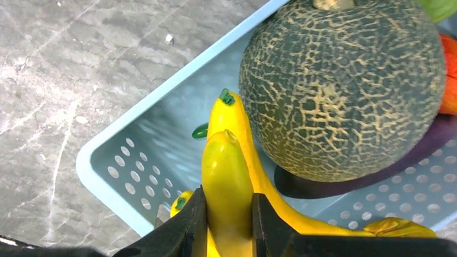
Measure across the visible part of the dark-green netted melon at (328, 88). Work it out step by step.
Physical size ≈ 10.8 cm
Edges: (239, 88), (443, 88)
Size in the image = 443 - 239 = 204 px
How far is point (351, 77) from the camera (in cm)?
13.4
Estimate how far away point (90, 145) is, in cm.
16.0
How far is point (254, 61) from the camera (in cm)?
16.1
